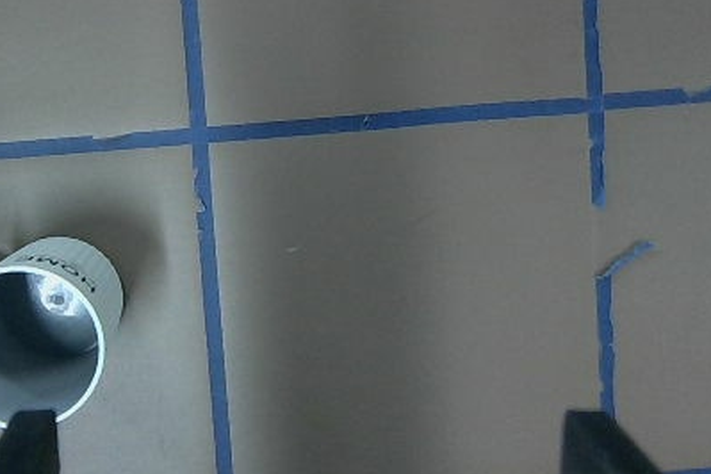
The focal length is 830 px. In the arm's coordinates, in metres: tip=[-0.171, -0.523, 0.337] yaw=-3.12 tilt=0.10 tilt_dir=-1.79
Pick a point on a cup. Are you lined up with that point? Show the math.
Cup: at (20, 330)
Spot straight below the gripper: (252, 221)
Gap right in the image: about -0.140 m
Gap up in the image: about -0.063 m
Image right, in the arm's axes = (cos(yaw), sin(yaw)) = (cos(-3.12), sin(-3.12)) = (-1.000, -0.022)
Image up, in the arm's axes = (-sin(yaw), cos(yaw)) = (0.022, -1.000)
Move = gap right * image right + gap up * image up = -0.140 * (-1.000, -0.022) + (-0.063) * (0.022, -1.000) = (0.139, 0.066) m
Goal = tip + move = (-0.171, -0.523) + (0.139, 0.066) = (-0.032, -0.457) m
Length of the move = sqrt(0.139^2 + 0.066^2) = 0.154 m
Lined up (within 0.02 m)? 0.154 >= 0.02, so no
